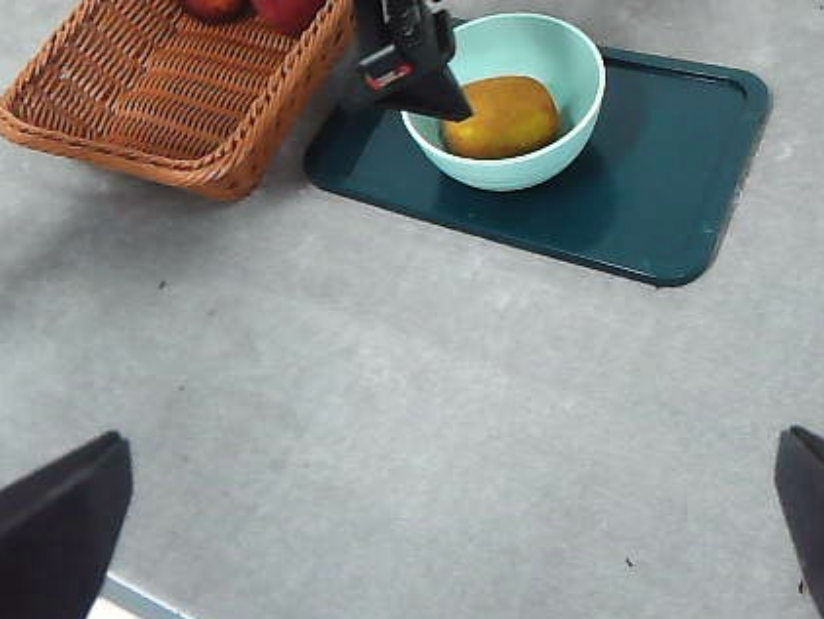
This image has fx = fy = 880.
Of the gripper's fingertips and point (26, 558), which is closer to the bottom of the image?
Point (26, 558) is nearer the bottom of the image than the gripper's fingertips.
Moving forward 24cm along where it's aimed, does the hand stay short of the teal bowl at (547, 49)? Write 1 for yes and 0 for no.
1
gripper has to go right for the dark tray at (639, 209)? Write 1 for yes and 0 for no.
1
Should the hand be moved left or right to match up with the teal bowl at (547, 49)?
Easy: right.
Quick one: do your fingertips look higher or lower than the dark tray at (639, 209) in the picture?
The fingertips are lower in the picture.
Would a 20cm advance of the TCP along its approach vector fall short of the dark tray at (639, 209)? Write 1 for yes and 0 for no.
1
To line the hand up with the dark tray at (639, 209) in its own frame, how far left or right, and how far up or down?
The gripper should go 10.8cm right and 9.3cm down.
